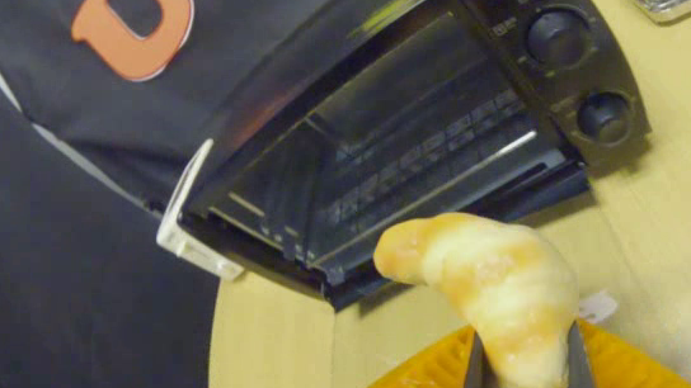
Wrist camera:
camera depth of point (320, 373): 40.4 centimeters
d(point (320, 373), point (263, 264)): 16.1 centimeters
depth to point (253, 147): 26.9 centimeters
